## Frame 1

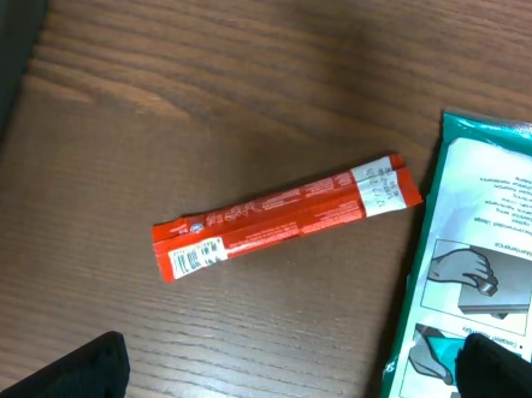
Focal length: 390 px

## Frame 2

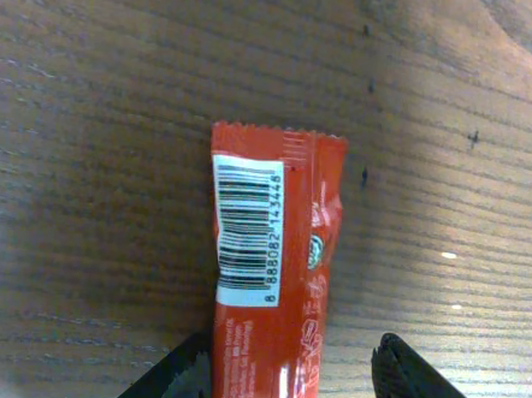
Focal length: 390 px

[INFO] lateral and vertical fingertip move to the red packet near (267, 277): 0.004m to the left and 0.023m up
